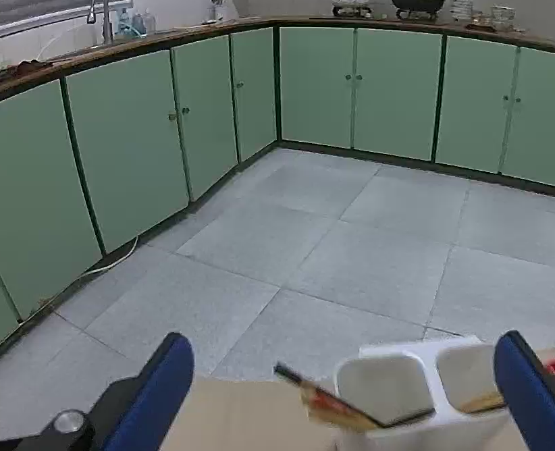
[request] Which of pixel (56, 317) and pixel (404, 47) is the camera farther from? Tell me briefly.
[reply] Pixel (404, 47), by depth.
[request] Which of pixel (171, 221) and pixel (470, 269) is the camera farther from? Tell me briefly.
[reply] Pixel (171, 221), by depth.
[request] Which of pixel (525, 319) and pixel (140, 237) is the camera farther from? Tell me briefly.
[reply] Pixel (140, 237), by depth.
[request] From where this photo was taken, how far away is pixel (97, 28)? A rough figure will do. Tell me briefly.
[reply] Close to 6 ft.
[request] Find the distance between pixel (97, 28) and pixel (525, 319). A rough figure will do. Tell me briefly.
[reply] Approximately 7 ft.
